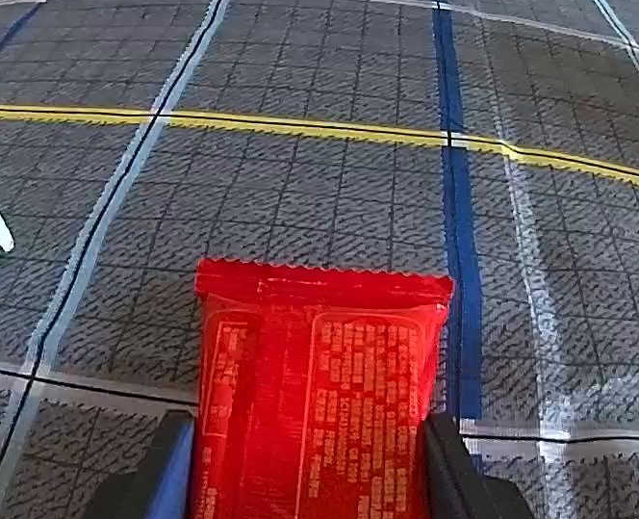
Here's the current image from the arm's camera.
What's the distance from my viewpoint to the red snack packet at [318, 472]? approximately 10.5 cm
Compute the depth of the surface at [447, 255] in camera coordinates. approximately 16.3 cm
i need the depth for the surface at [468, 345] approximately 14.3 cm
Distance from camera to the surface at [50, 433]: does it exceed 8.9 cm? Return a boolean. true
